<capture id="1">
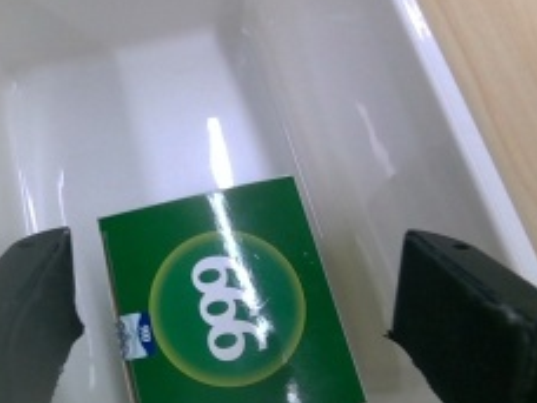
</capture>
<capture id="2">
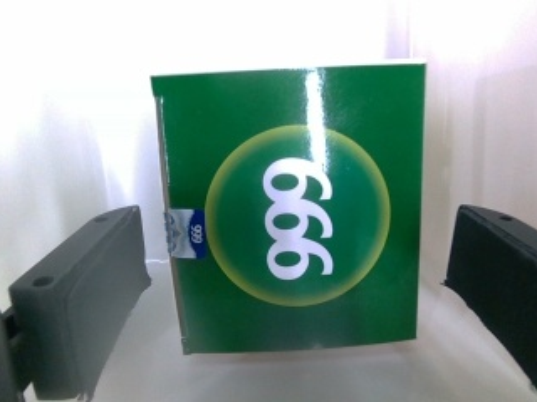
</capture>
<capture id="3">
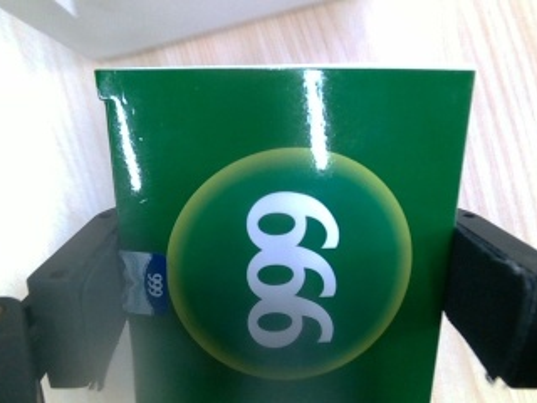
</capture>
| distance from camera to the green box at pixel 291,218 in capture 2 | 10.1 cm |
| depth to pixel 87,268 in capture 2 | 6.9 cm |
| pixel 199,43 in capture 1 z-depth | 30.1 cm |
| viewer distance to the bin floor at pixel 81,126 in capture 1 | 27.6 cm |
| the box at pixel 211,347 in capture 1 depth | 16.5 cm |
